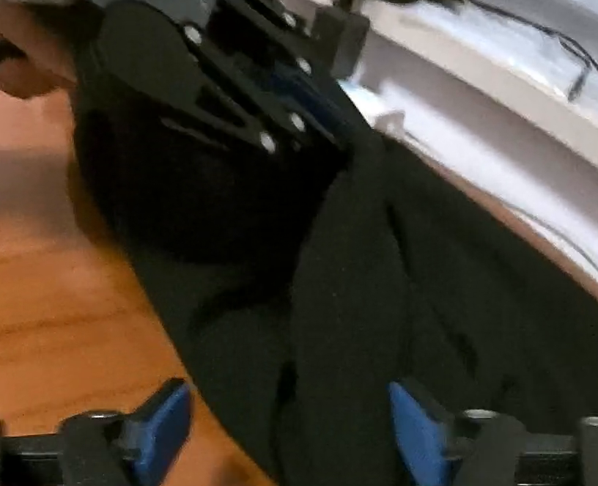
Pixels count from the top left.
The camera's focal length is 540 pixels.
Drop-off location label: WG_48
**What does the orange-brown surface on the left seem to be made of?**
It seems to be made of wood.

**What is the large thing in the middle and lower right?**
It is a piece of dark cloth.

**Depth check: which is nearer the camera, the wooden table at (23, 281) or the surface at (453, 59)?**
The wooden table at (23, 281).

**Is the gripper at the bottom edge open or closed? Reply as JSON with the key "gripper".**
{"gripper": "open"}

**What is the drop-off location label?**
The drop-off location label is WG_48.

